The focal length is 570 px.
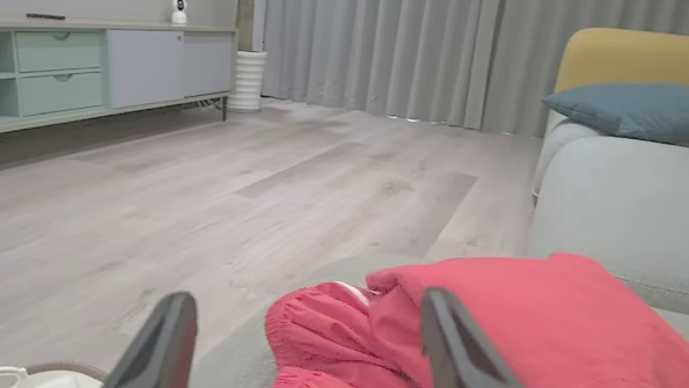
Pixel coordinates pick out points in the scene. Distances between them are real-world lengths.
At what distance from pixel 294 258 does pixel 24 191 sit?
0.968 m

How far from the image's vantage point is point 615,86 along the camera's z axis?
6.413 feet

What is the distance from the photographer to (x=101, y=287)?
1225 mm

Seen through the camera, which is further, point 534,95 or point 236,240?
point 534,95

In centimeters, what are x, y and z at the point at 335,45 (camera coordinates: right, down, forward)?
(-7.2, -103.7, 414.2)

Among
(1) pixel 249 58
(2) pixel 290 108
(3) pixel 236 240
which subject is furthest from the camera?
(2) pixel 290 108

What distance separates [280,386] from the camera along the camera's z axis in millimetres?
314

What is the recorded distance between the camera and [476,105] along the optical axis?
3.901 metres

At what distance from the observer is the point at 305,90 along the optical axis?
4284 millimetres

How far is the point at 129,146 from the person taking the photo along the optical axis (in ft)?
8.053

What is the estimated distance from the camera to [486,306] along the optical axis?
0.988 feet

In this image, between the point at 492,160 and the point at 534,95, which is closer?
the point at 492,160

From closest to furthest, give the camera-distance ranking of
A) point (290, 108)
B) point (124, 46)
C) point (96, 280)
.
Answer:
point (96, 280) < point (124, 46) < point (290, 108)

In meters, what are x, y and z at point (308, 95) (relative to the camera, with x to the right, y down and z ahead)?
(-0.270, -0.719, 4.287)

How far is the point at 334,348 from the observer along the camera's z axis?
35.3 centimetres

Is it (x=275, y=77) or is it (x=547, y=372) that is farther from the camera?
(x=275, y=77)

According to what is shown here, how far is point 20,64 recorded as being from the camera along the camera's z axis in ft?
6.390

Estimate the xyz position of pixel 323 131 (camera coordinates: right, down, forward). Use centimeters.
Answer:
(-12.3, -35.2, 330.2)

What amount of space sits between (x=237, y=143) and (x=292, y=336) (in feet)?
8.147

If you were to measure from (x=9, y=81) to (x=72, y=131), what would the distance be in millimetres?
713

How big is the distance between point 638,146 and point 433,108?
8.367 feet

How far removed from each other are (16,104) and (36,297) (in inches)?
43.14

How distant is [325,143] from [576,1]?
6.034ft
